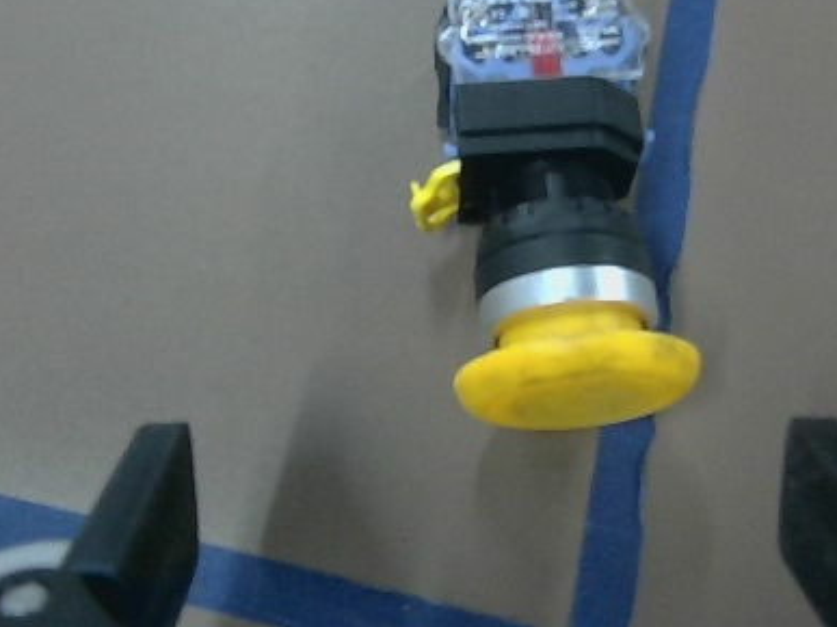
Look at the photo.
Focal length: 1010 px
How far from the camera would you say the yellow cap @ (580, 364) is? In camera coordinates, the yellow cap @ (580, 364) has a depth of 14.8cm.
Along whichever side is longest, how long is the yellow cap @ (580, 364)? The physical length of the yellow cap @ (580, 364) comes to roughly 3.6cm.
